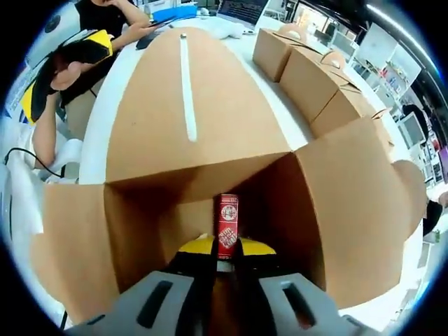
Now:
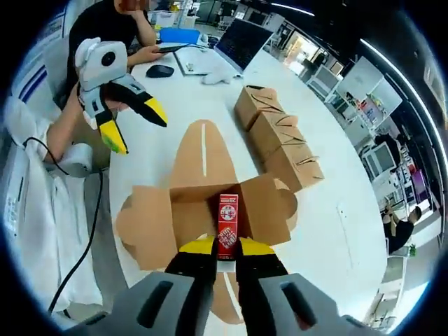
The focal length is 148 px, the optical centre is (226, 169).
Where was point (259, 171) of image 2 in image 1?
[307, 135]
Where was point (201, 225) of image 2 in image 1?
hidden
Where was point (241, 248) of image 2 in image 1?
on the gripper
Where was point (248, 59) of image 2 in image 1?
[257, 13]
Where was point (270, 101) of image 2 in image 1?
[300, 40]
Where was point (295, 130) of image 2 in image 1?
[345, 75]
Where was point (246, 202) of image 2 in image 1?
[321, 204]
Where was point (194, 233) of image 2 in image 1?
hidden
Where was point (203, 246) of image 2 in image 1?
on the gripper
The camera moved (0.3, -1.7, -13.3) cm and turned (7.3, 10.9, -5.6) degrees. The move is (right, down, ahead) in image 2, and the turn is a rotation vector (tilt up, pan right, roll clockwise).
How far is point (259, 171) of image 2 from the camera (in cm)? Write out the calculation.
In image 1: (307, 135)
Lens distortion: too large to triangulate
Depth by eye ≈ 33.7 cm
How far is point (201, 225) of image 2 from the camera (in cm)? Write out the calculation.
In image 1: hidden, so can't triangulate
Depth by eye ≈ 23.7 cm
